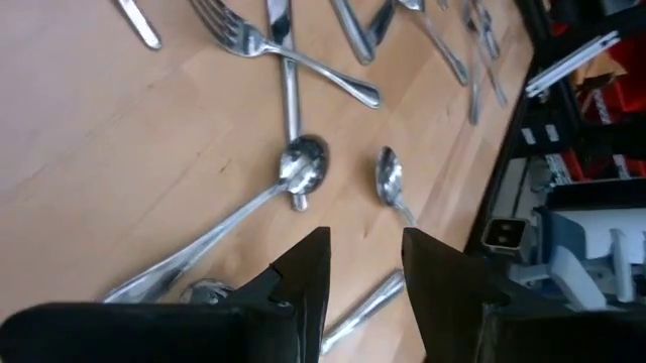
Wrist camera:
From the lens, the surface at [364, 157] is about 28.9cm away.
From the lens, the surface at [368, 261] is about 28.1cm away.
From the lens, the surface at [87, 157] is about 16.1cm away.
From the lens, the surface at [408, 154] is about 32.9cm away.
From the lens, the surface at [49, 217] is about 15.0cm away.
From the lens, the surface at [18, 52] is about 14.8cm away.
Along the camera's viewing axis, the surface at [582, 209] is 216.8cm out.
